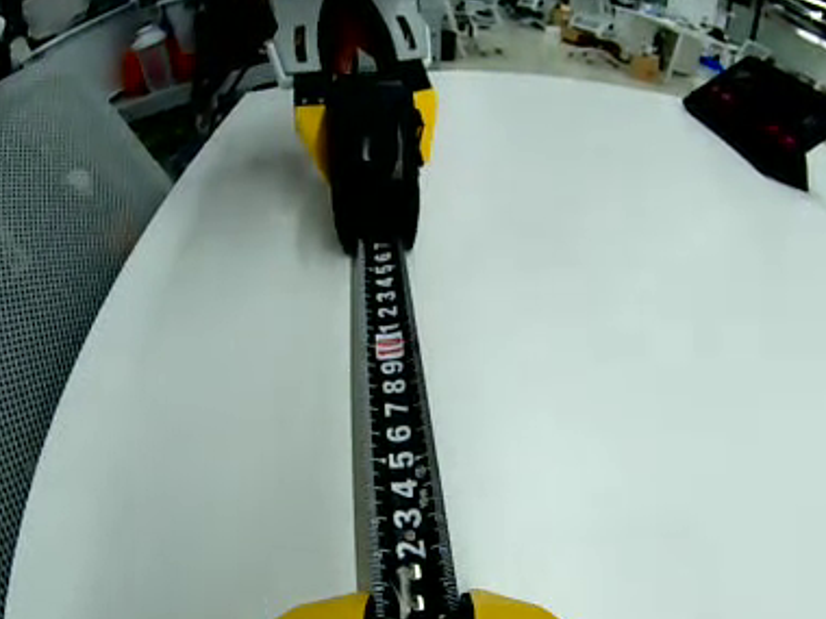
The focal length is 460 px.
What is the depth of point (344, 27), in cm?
22.5
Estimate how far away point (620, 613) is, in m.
0.121
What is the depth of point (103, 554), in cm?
13.0
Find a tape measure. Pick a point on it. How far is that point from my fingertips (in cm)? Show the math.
Where the fingertips would meet: pixel (431, 574), depth ≈ 12.5 cm
Tape measure: pixel (409, 574), depth ≈ 11.7 cm
Ahead = object depth − fingertip depth = 11.7 − 12.5 = -0.8 cm
Right of the fingertips ≈ -0.6 cm
Down from the fingertips ≈ -0.4 cm
Total distance = √(ahead² + right² + down²) = √((-0.8)² + (-0.6)² + (-0.4)²) = 1.1 cm
